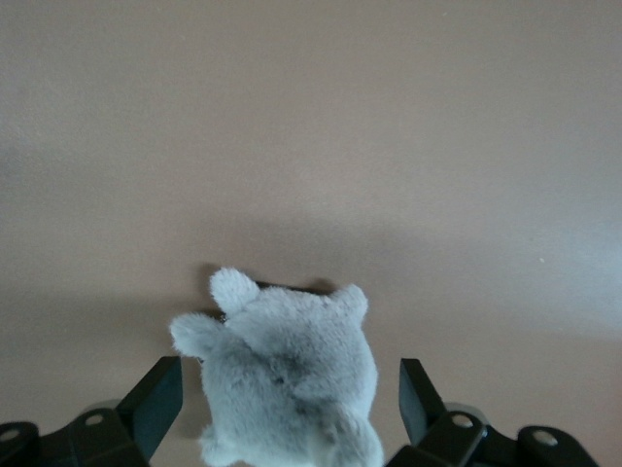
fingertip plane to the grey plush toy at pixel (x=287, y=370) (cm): 0.8
